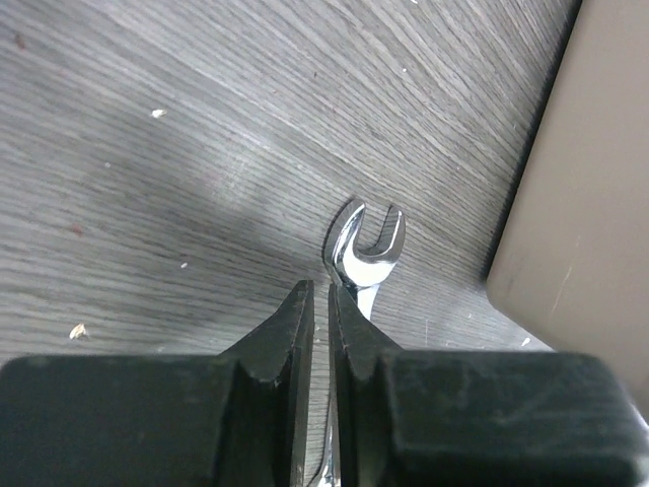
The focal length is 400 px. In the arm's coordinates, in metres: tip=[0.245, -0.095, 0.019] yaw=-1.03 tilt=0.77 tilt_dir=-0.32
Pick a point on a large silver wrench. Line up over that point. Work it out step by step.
Large silver wrench: at (359, 271)
Spot straight below the gripper: (307, 282)
Error right in the image ≈ 0.022 m
Error up in the image ≈ 0.001 m
Image right, in the arm's axes = (cos(yaw), sin(yaw)) = (cos(-1.03), sin(-1.03)) = (0.515, -0.857)
Image up, in the arm's axes = (-sin(yaw), cos(yaw)) = (0.857, 0.515)
Move = error right * image right + error up * image up = 0.022 * (0.515, -0.857) + 0.001 * (0.857, 0.515) = (0.012, -0.018) m
Goal = tip + move = (0.245, -0.095) + (0.012, -0.018) = (0.257, -0.113) m
Distance to move = sqrt(0.012^2 + (-0.018)^2) = 0.022 m
Lined up before the move (within 0.02 m)? 0.022 >= 0.02, so no
